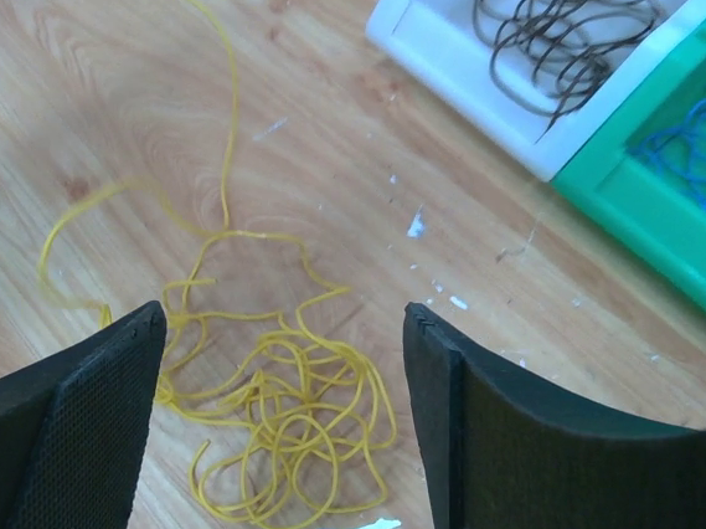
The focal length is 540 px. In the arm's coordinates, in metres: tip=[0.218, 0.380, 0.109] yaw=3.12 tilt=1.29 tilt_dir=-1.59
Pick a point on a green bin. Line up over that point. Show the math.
Green bin: pixel (705, 224)
Going straight down, the gripper lands at: (298, 379)
Gap right in the image: about 0.163 m
Gap up in the image: about 0.052 m
Image right, in the arm's axes = (cos(yaw), sin(yaw)) = (cos(3.12), sin(3.12)) = (-1.000, 0.022)
Image up, in the arm's axes = (-sin(yaw), cos(yaw)) = (-0.022, -1.000)
Move = gap right * image right + gap up * image up = 0.163 * (-1.000, 0.022) + 0.052 * (-0.022, -1.000) = (-0.164, -0.048) m
Target = tip + move = (0.218, 0.380) + (-0.164, -0.048) = (0.054, 0.332) m
Distance to move = sqrt((-0.164)^2 + (-0.048)^2) = 0.171 m
Lined up to begin with (within 0.02 m)? 0.171 >= 0.02, so no
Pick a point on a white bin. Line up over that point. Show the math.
White bin: pixel (442, 56)
Going straight down, the gripper lands at: (298, 379)
Gap right in the image: about 0.070 m
Gap up in the image: about 0.144 m
Image right, in the arm's axes = (cos(yaw), sin(yaw)) = (cos(3.12), sin(3.12)) = (-1.000, 0.022)
Image up, in the arm's axes = (-sin(yaw), cos(yaw)) = (-0.022, -1.000)
Move = gap right * image right + gap up * image up = 0.070 * (-1.000, 0.022) + 0.144 * (-0.022, -1.000) = (-0.073, -0.142) m
Target = tip + move = (0.218, 0.380) + (-0.073, -0.142) = (0.145, 0.238) m
Distance to move = sqrt((-0.073)^2 + (-0.142)^2) = 0.160 m
Lined up to begin with (within 0.02 m)? 0.160 >= 0.02, so no
